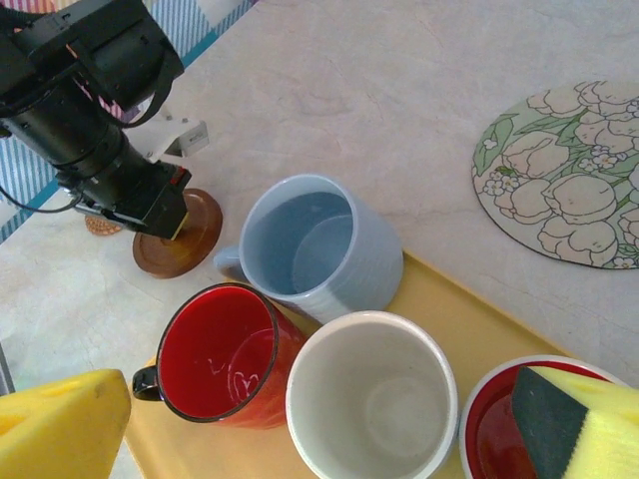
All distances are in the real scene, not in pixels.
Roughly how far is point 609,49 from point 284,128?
12.81 inches

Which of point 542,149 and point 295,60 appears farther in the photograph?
point 295,60

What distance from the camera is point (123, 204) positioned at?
337 millimetres

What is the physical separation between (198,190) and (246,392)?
0.797 feet

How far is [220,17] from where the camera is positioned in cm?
67.7

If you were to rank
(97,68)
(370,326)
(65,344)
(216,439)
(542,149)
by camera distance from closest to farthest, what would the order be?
(370,326)
(97,68)
(216,439)
(542,149)
(65,344)

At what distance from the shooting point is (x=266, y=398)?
0.770 feet

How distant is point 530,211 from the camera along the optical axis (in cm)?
30.7

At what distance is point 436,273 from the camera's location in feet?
0.978

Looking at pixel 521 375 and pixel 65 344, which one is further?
pixel 65 344

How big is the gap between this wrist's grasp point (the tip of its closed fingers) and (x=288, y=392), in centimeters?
11.4

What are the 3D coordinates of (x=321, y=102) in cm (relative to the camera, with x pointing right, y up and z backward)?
(0.8, 16.2, -45.9)

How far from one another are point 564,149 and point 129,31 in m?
0.346

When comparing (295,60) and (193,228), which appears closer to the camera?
(193,228)

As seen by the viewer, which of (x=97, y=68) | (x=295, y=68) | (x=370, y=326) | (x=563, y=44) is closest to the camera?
(x=370, y=326)

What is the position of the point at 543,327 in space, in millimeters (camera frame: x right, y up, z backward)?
(156, -59, -266)

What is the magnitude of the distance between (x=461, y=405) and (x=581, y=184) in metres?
0.195

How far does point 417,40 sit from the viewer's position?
45.2 cm

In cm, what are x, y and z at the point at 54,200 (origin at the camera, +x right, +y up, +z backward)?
(-38.1, 6.0, -56.9)

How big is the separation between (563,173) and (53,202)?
63.3 centimetres

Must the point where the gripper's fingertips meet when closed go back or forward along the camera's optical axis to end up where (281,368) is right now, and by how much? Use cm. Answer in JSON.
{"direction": "forward", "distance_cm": 14.5}

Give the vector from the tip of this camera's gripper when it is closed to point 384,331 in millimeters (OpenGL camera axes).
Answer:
(36, -14, -120)

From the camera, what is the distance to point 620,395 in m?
0.074

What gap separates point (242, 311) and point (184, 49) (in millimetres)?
555

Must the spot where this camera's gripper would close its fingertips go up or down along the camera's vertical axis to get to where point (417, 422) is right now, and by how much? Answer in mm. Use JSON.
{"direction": "down", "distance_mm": 85}

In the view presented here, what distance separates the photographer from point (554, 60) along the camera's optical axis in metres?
0.370

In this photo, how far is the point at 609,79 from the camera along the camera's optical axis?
0.339 m
